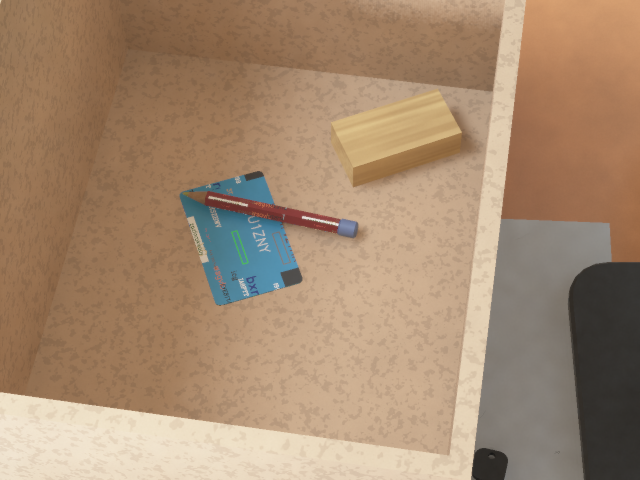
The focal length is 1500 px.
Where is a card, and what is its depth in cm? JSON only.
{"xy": [240, 243], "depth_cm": 90.8}
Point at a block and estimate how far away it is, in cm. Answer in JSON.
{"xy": [395, 137], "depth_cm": 92.5}
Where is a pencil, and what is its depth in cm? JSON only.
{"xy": [276, 213], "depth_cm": 90.9}
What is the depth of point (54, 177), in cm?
85.9
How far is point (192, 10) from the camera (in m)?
0.950
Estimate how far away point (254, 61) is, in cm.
98.3
